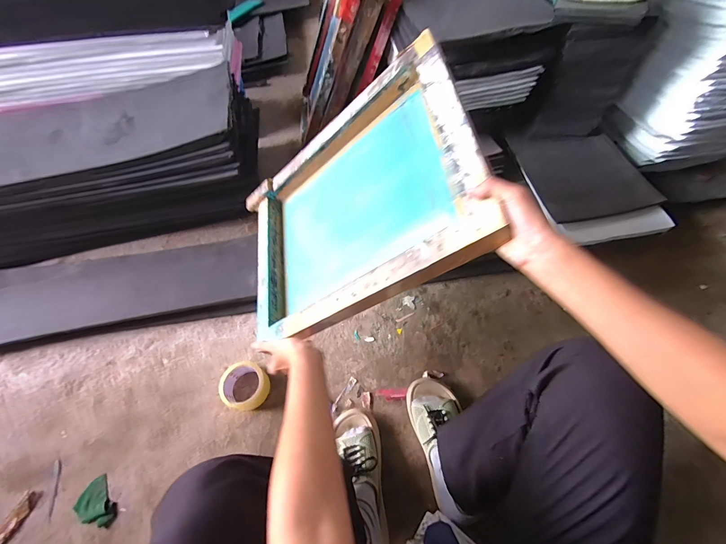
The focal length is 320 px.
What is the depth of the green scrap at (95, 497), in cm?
62.1
